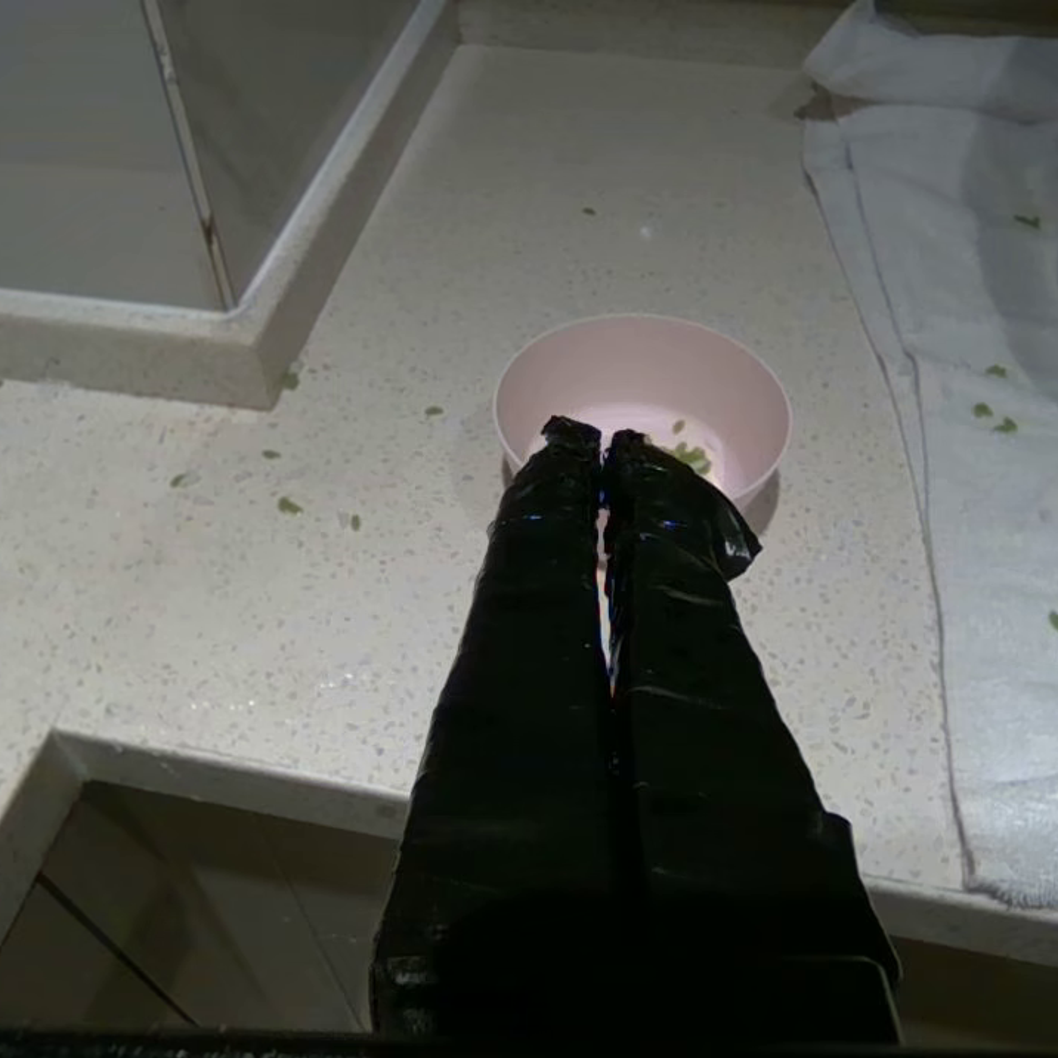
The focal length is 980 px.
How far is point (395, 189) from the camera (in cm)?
57.7
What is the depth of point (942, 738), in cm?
34.3
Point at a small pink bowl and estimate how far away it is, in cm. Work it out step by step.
Location: (625, 371)
Edges: (500, 378), (790, 428)
Apparent span = sqrt((790 - 500)^2 + (428 - 378)^2) = 294 px
Physical span ≈ 12.0 cm
Depth = focal length * physical span / apparent span = 980 * 12.0 / 294 = 40.0 cm
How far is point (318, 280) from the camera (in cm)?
49.3
